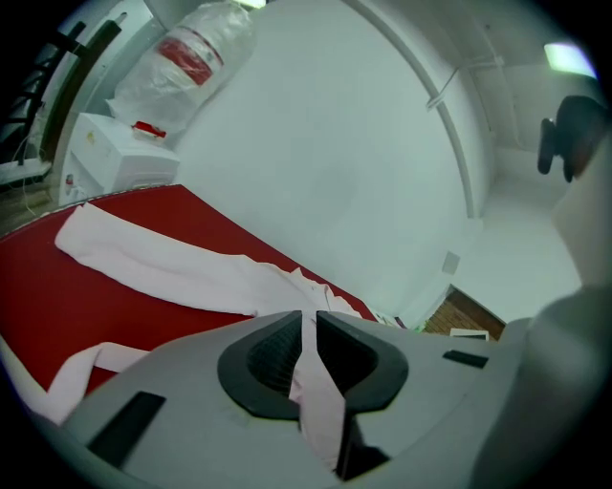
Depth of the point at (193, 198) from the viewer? Looks like 16.5 in.
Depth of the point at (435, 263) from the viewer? Looks like 42.9 in.
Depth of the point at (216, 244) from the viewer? Looks like 13.1 in.
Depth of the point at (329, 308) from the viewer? Looks like 19.2 in.
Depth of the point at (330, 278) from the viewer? Looks like 30.2 in.
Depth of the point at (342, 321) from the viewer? Looks like 3.5 in.
